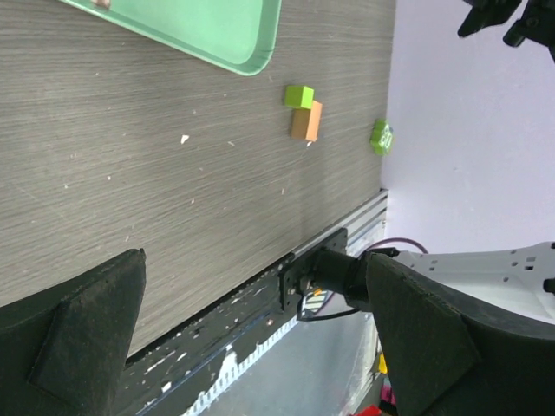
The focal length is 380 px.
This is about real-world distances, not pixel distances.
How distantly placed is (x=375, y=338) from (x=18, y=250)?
940 mm

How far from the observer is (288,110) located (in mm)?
475

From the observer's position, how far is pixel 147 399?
37.4cm

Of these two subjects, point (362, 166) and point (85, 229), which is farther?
point (362, 166)

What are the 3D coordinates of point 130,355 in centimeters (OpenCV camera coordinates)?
(-14.1, 14.2, 35.1)

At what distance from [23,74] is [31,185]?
0.237 ft

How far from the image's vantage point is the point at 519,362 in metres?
0.062

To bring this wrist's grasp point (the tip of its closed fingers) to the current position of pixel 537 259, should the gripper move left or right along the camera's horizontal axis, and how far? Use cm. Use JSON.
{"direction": "right", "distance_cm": 25.7}

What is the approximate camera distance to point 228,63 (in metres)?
0.364

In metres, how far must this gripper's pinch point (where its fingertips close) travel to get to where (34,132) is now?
0.192

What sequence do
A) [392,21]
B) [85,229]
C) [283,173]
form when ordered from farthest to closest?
[392,21] → [283,173] → [85,229]

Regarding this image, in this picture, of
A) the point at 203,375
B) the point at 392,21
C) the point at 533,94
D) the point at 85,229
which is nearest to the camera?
the point at 85,229

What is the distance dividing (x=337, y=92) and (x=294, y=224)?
0.690 ft

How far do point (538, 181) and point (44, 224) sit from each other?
0.738 metres

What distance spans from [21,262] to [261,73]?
0.299m

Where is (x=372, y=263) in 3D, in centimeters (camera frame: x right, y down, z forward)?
(3.5, 2.0, 14.0)

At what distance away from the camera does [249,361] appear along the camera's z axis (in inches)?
20.26

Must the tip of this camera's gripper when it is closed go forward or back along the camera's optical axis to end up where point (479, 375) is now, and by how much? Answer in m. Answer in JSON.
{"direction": "back", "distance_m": 0.076}

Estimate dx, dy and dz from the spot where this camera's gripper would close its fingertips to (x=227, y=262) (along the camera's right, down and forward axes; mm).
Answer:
(-50, 45, 289)

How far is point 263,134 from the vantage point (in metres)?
0.443

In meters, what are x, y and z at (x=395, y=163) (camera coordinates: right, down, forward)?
(0.245, -0.093, 0.796)

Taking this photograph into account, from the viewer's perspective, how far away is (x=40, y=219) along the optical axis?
0.256 metres

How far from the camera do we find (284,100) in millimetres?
464

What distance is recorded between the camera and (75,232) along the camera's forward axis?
0.280 meters

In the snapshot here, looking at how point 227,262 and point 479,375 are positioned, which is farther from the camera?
point 227,262

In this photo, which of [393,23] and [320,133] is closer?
[320,133]

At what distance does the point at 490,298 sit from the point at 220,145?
317 mm
